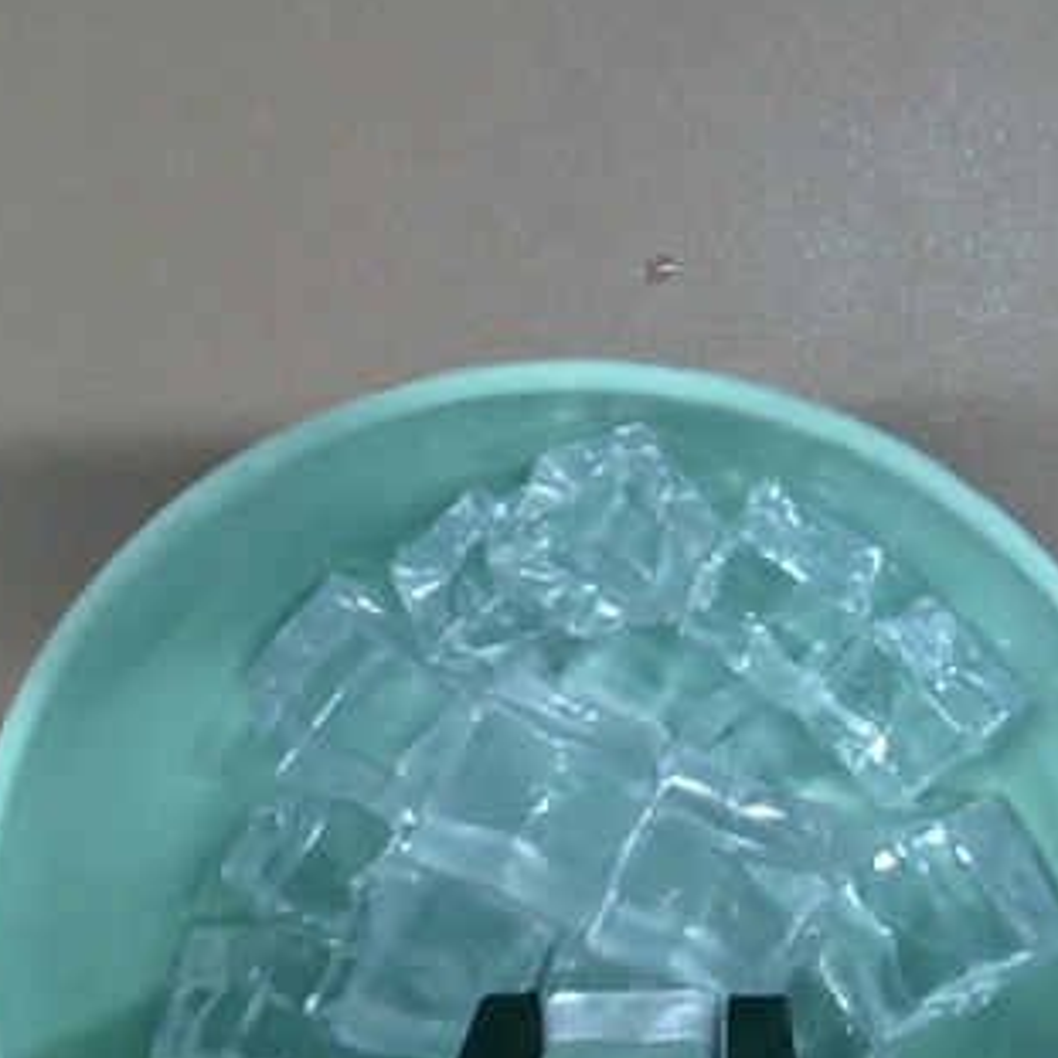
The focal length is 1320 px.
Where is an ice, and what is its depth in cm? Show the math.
Location: (910, 702)
Edges: (848, 765), (976, 638)
Size in pixels = √((976 - 848)² + (765 - 638)²) = 180 px
Actual size ≈ 2.2 cm
Depth = focal length · actual size / size in pixels = 1320 · 2.2 / 180 = 16.1 cm
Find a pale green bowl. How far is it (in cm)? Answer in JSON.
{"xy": [124, 773], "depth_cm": 15.3}
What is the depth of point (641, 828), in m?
0.168
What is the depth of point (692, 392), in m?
0.132
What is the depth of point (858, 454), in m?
0.130
